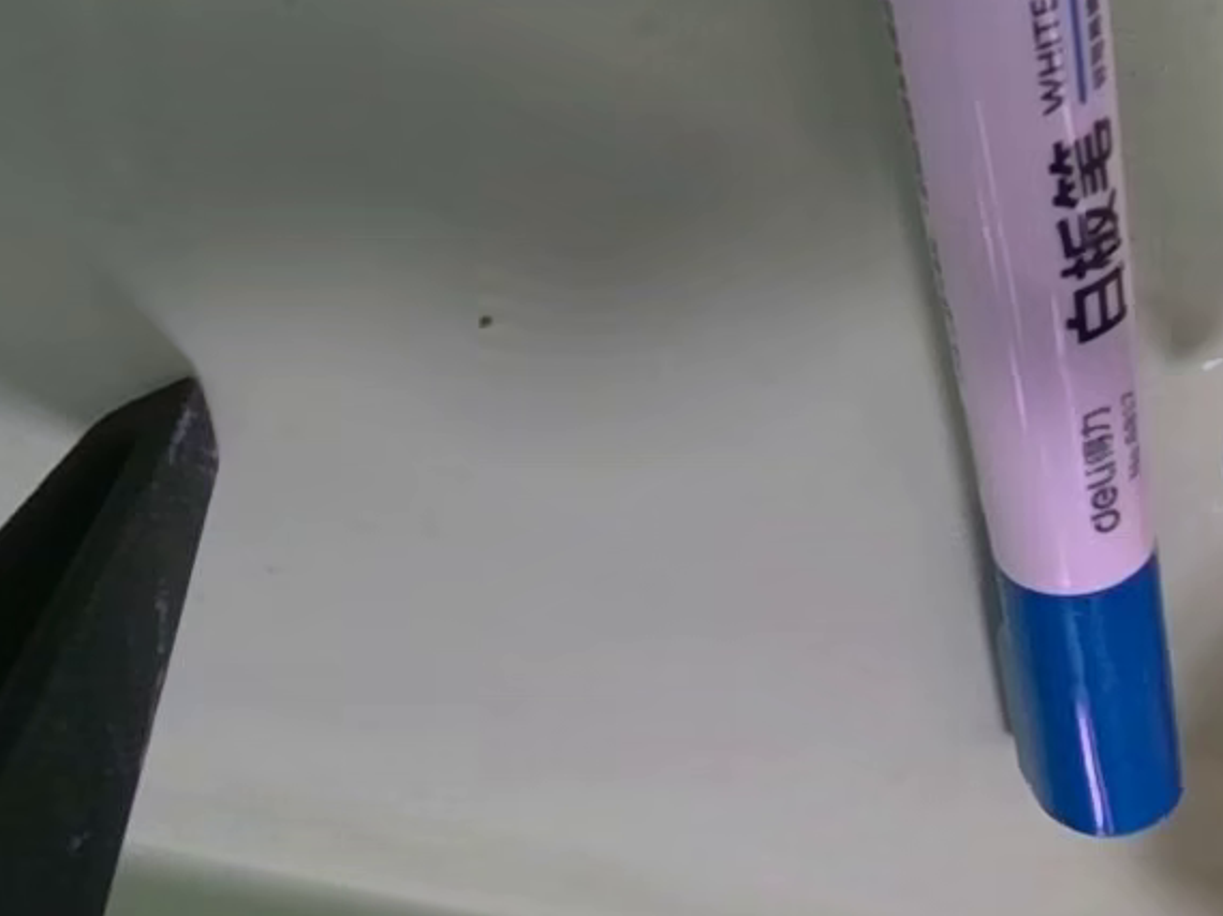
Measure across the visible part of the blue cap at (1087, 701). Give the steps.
Real size ≈ 1.6 cm
Edges: (1010, 710), (1172, 692)
Apparent size = sqrt((1172 - 1010)^2 + (710 - 692)^2) = 163 px
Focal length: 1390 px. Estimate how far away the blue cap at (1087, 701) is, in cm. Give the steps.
Depth = focal length * real size / apparent size = 1390 * 1.6 / 163 = 13.6 cm
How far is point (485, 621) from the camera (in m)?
0.137
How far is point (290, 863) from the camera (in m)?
0.155
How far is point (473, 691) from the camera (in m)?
0.142
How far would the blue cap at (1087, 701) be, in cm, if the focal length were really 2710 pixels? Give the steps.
Depth = focal length * real size / apparent size = 2710 * 1.6 / 163 = 26.6 cm
